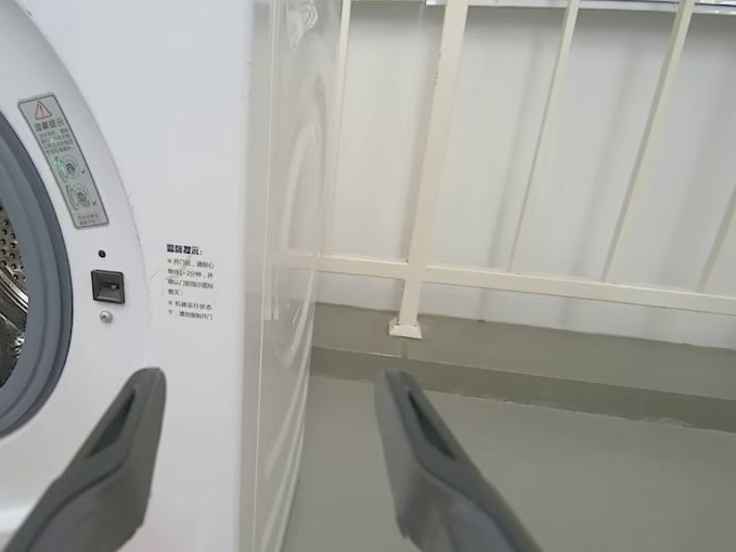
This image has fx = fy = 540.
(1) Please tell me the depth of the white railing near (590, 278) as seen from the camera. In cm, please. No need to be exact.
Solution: 127
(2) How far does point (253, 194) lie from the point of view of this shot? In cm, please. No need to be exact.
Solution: 29
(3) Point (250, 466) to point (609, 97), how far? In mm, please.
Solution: 1062
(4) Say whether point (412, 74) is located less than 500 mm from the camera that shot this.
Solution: No.
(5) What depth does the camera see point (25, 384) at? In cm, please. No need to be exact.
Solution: 34
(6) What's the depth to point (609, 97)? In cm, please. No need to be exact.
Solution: 115
